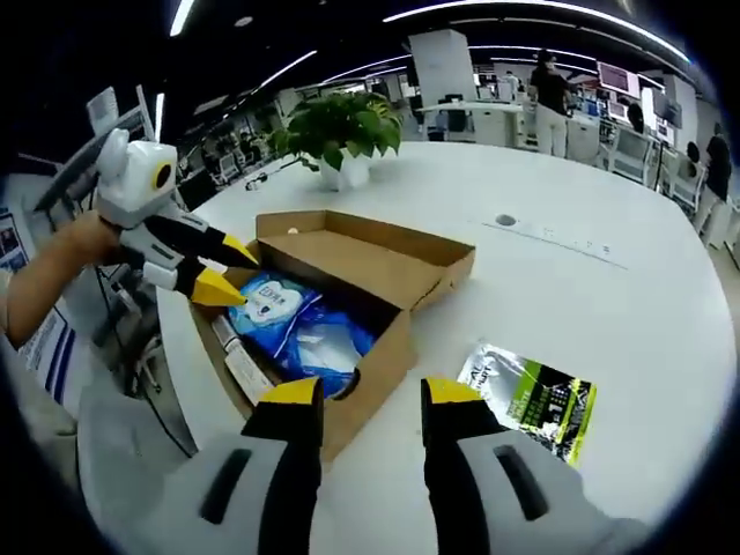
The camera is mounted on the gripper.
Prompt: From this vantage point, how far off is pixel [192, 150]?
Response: 436.7 centimeters

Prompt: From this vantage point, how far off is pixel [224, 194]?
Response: 122.8 centimeters

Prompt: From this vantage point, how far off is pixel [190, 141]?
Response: 424.4 centimeters

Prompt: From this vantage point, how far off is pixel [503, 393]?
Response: 19.0 centimeters

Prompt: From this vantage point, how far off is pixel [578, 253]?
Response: 29.2 centimeters

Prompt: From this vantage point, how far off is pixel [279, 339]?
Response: 24.7 centimeters

